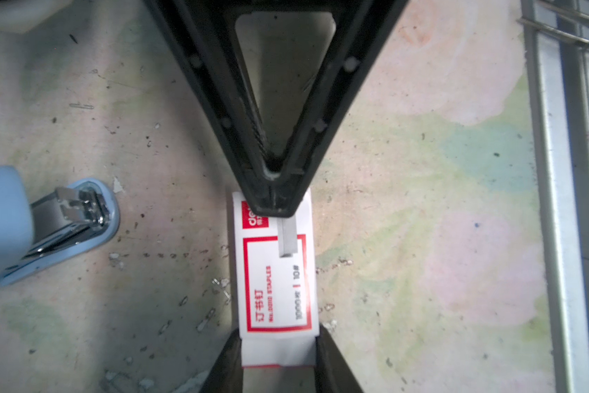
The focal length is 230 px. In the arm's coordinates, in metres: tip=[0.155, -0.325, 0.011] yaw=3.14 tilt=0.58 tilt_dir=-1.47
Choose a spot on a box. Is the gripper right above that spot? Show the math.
Box: pixel (274, 289)
Where the gripper would land: (275, 339)
Offset right in the image ≈ 0.001 m
Offset up in the image ≈ 0.020 m
Image right, in the arm's axes = (cos(yaw), sin(yaw)) = (cos(3.14), sin(3.14)) = (-1.000, 0.002)
Image up, in the arm's axes = (-sin(yaw), cos(yaw)) = (-0.002, -1.000)
Move = offset right × image right + offset up × image up = 0.001 × (-1.000, 0.002) + 0.020 × (-0.002, -1.000) = (-0.001, -0.020) m
New position = tip + move = (0.155, -0.325) + (-0.001, -0.020) = (0.154, -0.345) m
Distance to move = √((-0.001)² + (-0.020)²) = 0.02002 m
Lined up (within 0.02 m)? 0.02002 ≥ 0.02, so no
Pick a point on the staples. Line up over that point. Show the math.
Staples: pixel (286, 240)
Where the gripper would land: (275, 339)
Offset right in the image ≈ 0.005 m
Offset up in the image ≈ 0.036 m
Image right, in the arm's axes = (cos(yaw), sin(yaw)) = (cos(3.14), sin(3.14)) = (-1.000, 0.002)
Image up, in the arm's axes = (-sin(yaw), cos(yaw)) = (-0.002, -1.000)
Move = offset right × image right + offset up × image up = 0.005 × (-1.000, 0.002) + 0.036 × (-0.002, -1.000) = (-0.005, -0.036) m
New position = tip + move = (0.155, -0.325) + (-0.005, -0.036) = (0.150, -0.361) m
Distance to move = √((-0.005)² + (-0.036)²) = 0.036 m
Lined up before moving (within 0.02 m)? 0.036 ≥ 0.02, so no
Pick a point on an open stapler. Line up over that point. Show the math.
Open stapler: pixel (5, 228)
Where the gripper would land: (275, 339)
Offset right in the image ≈ -0.077 m
Offset up in the image ≈ 0.041 m
Image right, in the arm's axes = (cos(yaw), sin(yaw)) = (cos(3.14), sin(3.14)) = (-1.000, 0.002)
Image up, in the arm's axes = (-sin(yaw), cos(yaw)) = (-0.002, -1.000)
Move = offset right × image right + offset up × image up = -0.077 × (-1.000, 0.002) + 0.041 × (-0.002, -1.000) = (0.077, -0.041) m
New position = tip + move = (0.155, -0.325) + (0.077, -0.041) = (0.232, -0.366) m
Distance to move = √(0.077² + (-0.041)²) = 0.087 m
Lined up before moving (within 0.02 m)? 0.087 ≥ 0.02, so no
